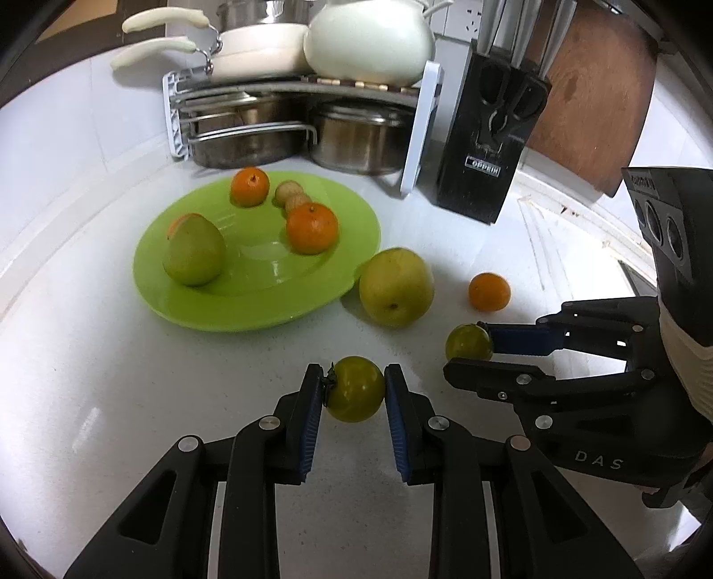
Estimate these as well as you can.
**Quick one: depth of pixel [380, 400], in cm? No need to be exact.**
Looks like 11 cm.

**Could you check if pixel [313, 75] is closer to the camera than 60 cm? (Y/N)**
Y.

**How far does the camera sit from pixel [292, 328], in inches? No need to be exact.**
The camera is 7 in from pixel [292, 328].

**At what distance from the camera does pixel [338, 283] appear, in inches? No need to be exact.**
It's roughly 7 in from the lens.

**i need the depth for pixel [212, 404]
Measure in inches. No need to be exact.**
Estimated at 5 in.

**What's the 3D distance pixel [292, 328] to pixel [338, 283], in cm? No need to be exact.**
4 cm or so.

